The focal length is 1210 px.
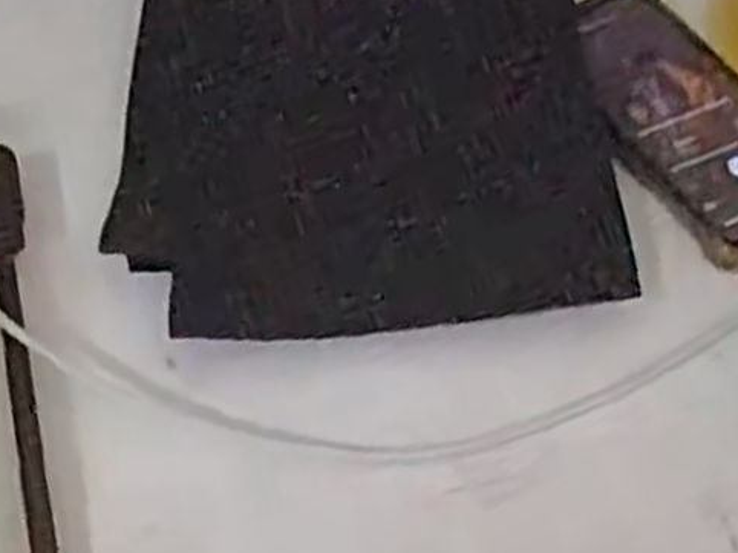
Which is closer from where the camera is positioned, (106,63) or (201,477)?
(201,477)

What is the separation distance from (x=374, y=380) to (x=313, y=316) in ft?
0.120

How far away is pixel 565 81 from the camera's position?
55.7 cm

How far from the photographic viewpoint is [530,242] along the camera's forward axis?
513mm

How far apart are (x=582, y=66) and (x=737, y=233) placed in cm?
10.5

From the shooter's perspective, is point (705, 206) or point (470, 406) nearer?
point (470, 406)

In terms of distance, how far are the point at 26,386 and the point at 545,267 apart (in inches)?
8.46

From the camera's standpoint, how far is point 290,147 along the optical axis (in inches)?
21.18

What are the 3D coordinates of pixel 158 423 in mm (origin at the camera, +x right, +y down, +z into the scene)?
(-80, 56, 457)

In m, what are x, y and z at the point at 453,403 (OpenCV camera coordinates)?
(0.033, 0.050, 0.478)

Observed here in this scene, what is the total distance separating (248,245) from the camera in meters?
0.508

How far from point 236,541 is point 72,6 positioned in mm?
293

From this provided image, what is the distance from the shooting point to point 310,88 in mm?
557

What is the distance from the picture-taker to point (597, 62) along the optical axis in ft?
1.868

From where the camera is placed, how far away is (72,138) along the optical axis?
1.772ft

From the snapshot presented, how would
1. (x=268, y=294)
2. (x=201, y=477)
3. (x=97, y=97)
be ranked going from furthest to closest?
(x=97, y=97) > (x=268, y=294) > (x=201, y=477)

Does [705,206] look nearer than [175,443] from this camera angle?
No

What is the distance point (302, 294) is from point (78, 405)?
101 millimetres

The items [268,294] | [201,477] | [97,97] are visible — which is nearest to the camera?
[201,477]

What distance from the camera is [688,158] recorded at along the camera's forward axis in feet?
1.798

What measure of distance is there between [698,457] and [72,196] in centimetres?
27.7

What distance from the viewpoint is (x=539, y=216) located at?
519 millimetres

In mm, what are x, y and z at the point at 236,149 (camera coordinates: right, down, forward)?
(-59, -57, 536)
